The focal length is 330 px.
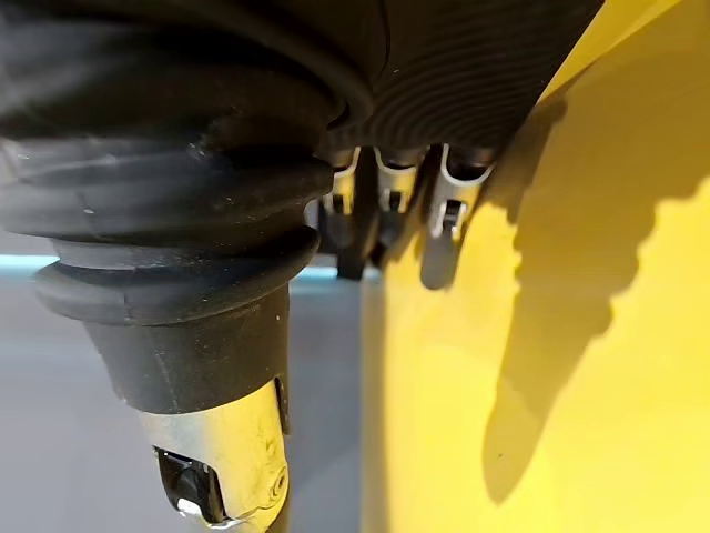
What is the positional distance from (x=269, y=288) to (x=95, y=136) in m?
0.034

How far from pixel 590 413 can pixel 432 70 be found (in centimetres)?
10.9

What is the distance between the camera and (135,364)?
6.5 cm

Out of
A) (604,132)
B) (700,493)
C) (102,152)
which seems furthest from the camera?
(604,132)

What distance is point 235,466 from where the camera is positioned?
82 mm

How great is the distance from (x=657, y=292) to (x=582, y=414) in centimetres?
4.6

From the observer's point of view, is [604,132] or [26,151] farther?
[604,132]

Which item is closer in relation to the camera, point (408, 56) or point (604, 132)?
point (408, 56)

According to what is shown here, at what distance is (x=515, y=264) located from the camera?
0.463ft

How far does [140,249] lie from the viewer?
5.5 centimetres

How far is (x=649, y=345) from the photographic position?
0.283 ft

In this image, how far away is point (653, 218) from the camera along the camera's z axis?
8.5cm

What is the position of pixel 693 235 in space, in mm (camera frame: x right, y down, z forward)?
(80, -10, 76)

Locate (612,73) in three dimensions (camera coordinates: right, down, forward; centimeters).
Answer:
(7.9, -6.1, 9.8)

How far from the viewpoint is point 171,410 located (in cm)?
7.1

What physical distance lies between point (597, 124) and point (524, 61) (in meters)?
0.051

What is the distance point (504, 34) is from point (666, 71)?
5.3 cm

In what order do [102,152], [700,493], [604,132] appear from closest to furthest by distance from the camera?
[102,152] < [700,493] < [604,132]

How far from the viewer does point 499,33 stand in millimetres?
65

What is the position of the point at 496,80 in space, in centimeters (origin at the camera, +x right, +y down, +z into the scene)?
(3.5, -4.6, 7.7)

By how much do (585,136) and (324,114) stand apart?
0.309 feet

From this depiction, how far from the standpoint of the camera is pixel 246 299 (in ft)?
0.199

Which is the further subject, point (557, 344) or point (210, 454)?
point (557, 344)
